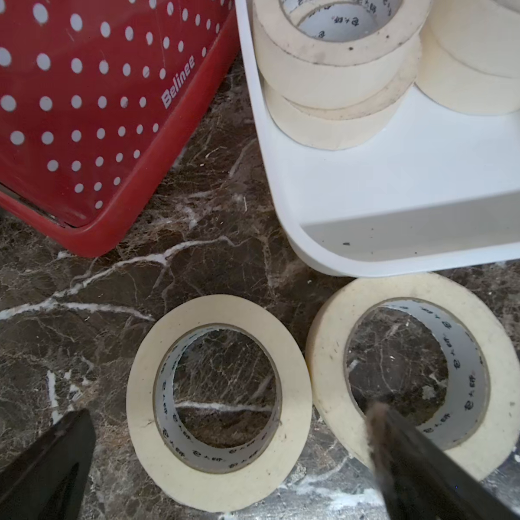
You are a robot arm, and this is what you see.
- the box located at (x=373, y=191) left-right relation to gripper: right
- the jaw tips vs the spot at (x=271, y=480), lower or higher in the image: higher
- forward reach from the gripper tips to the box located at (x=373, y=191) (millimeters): 171
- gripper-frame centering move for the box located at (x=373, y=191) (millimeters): right 115 and up 28
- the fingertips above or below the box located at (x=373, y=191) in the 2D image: below
